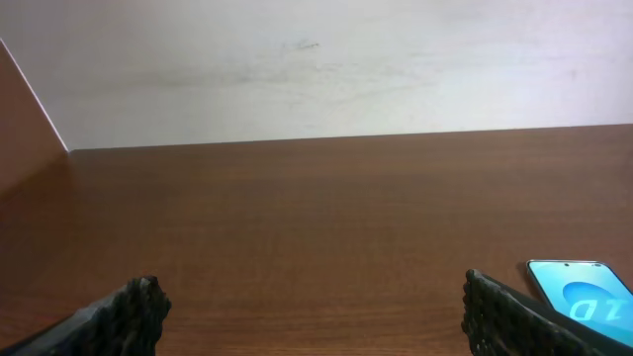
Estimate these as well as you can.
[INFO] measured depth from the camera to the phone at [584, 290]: 28 centimetres.
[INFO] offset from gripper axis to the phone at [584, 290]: Right by 23 centimetres; down by 14 centimetres.
